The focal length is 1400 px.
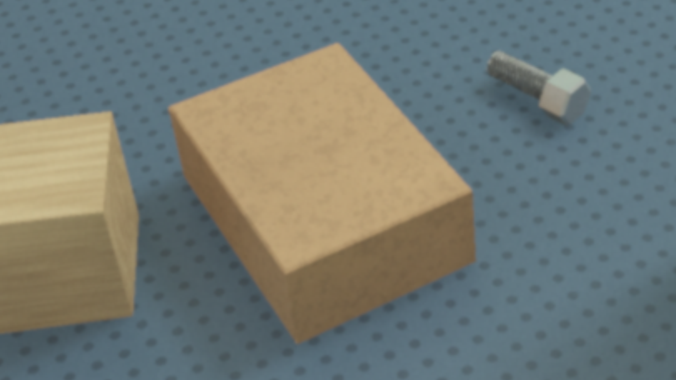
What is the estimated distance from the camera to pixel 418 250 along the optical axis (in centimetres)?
41.9

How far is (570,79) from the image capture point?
47.2cm

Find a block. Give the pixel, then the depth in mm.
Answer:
(42, 224), 406 mm

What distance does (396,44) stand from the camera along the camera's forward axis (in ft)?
1.71

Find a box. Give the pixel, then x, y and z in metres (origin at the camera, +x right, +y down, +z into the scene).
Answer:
(324, 189), at (-0.004, 0.000, 0.421)

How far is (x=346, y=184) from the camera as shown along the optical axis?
1.383 ft

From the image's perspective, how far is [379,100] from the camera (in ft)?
1.47

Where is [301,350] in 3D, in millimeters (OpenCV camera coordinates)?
(-10, 47, 417)

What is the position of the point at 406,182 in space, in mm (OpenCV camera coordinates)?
(20, -2, 419)

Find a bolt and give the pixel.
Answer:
[538,84]

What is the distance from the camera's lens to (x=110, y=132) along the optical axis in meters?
0.43

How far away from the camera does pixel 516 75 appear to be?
485 millimetres

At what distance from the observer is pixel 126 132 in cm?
49.9
